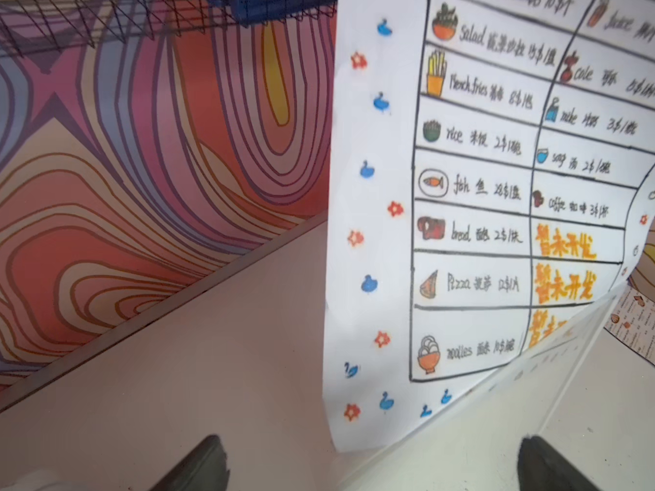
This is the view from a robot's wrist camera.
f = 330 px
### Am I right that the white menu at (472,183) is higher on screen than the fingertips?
Yes

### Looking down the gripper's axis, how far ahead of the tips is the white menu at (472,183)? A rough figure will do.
7 centimetres

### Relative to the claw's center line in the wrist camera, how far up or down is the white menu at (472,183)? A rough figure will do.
Up by 6 centimetres

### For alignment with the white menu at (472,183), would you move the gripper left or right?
Right

